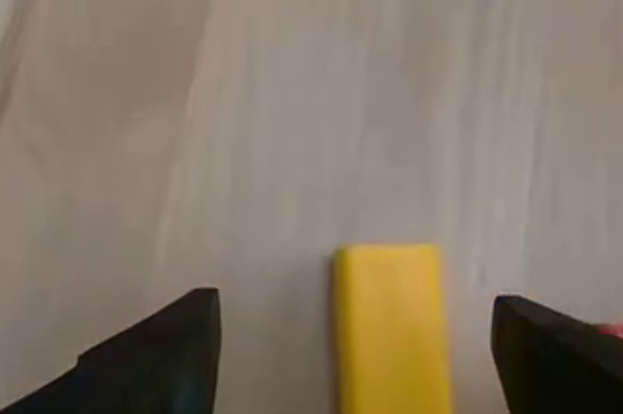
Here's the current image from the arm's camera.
Q: Determine the left-right offset of the yellow block from the fingertips. Reply in plain English.
A: Estimate: 11 mm right.
Q: In the eye-in-hand camera, how far vertically is the yellow block from the gripper's approach line? Reply in plain English.
A: Roughly 29 mm down.
Q: 41 mm forward along the gripper axis — would that still leave it short of the yellow block?
A: no
